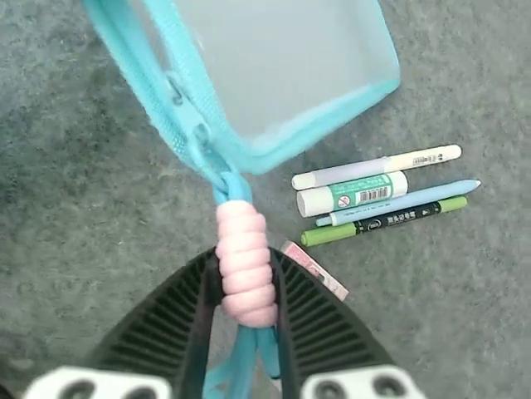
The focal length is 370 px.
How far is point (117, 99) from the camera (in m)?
0.252
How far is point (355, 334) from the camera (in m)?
0.091
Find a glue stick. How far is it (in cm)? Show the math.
Pixel: (353, 195)
Endpoints: (297, 205), (406, 183)
Span in pixels = sqrt((406 - 297)^2 + (205 - 183)^2) = 111 px
Real span ≈ 8.5 cm
Depth = focal length * real span / span in pixels = 370 * 8.5 / 111 = 28.3 cm
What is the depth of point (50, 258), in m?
0.246
